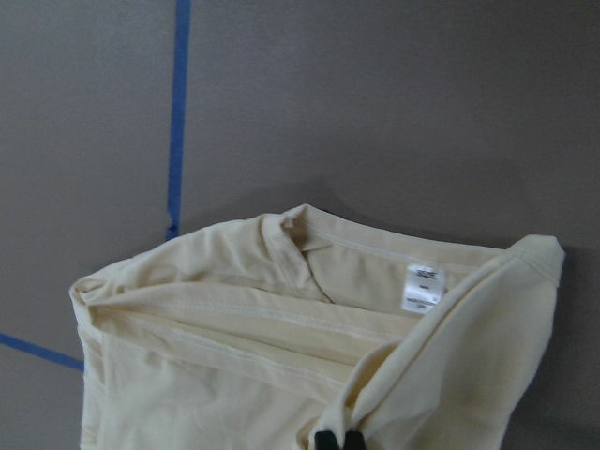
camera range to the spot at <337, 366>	26 centimeters.
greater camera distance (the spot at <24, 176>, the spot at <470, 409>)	The spot at <24, 176>.
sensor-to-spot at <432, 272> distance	24 centimeters.
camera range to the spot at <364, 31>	23 centimeters.
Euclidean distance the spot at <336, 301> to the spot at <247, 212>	8 centimeters.
